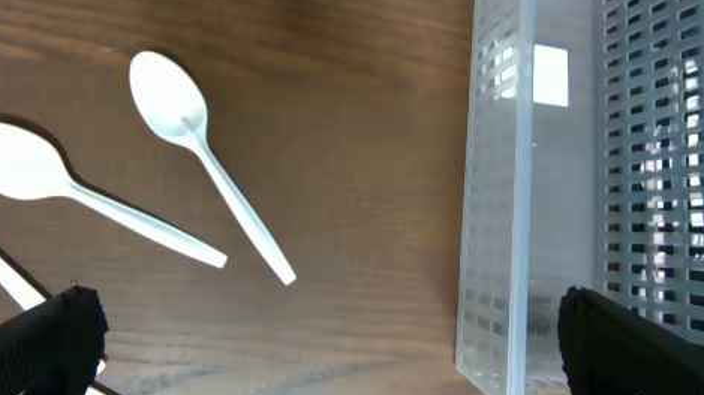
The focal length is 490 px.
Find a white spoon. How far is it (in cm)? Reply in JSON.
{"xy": [170, 102], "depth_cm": 30.6}
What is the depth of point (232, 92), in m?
0.320
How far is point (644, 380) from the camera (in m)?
0.071
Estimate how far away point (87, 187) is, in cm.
29.3
